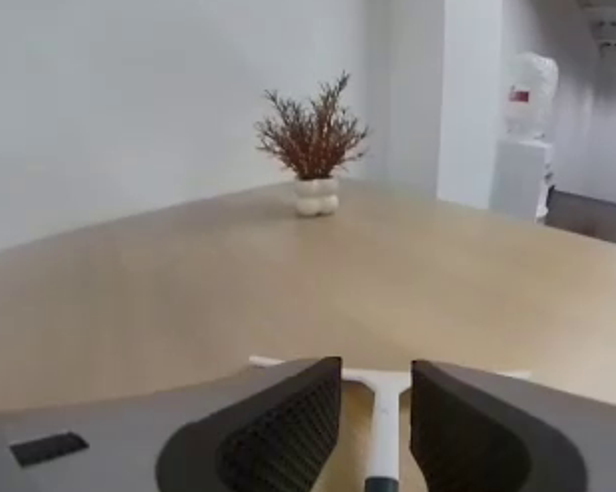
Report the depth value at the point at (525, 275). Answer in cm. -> Approx. 36.5 centimeters
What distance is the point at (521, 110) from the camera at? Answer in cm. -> Approx. 119.8 centimeters
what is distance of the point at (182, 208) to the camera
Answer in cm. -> Approx. 78.9 centimeters
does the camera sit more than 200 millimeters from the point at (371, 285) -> Yep
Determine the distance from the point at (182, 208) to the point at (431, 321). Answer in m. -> Approx. 0.688 meters
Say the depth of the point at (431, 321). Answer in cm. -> Approx. 31.7 centimeters
